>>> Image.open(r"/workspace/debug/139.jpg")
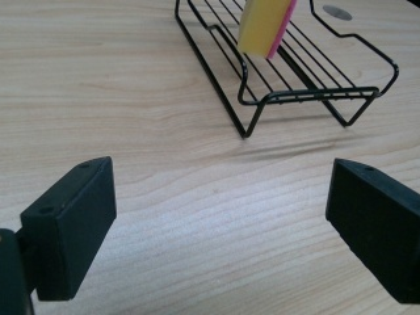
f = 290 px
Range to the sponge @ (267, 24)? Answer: around 21.5 centimeters
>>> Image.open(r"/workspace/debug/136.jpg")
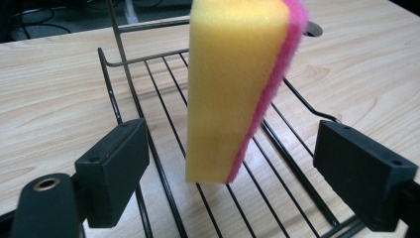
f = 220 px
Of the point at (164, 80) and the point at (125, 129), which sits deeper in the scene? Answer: the point at (164, 80)
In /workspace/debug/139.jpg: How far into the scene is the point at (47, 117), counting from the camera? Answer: around 18.9 centimeters
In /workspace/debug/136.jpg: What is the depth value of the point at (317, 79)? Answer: around 26.5 centimeters
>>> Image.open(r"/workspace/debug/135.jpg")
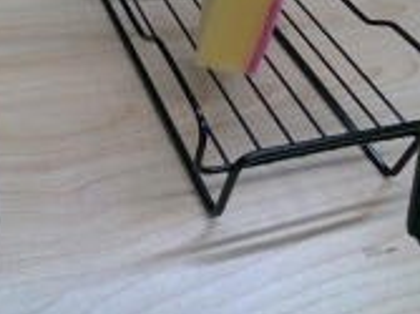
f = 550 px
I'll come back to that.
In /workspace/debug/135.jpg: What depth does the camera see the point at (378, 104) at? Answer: around 34.4 centimeters
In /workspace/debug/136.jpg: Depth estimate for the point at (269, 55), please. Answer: around 5.9 centimeters
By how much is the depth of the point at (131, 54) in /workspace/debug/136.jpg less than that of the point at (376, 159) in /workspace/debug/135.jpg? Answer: 5.1 centimeters
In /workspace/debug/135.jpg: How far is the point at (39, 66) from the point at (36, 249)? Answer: around 11.4 centimeters
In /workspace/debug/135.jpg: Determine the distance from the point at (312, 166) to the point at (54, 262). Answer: around 14.4 centimeters
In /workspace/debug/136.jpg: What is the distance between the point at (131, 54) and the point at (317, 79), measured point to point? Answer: around 22.8 centimeters
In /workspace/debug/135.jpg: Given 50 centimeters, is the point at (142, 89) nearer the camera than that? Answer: yes
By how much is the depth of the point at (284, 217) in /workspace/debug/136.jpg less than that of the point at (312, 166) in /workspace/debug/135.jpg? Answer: 13.2 centimeters
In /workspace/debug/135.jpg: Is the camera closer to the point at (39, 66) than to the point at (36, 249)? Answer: no
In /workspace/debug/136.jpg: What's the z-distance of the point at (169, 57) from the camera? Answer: around 26.0 centimeters
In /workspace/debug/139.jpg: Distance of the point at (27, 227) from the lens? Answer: around 6.2 centimeters
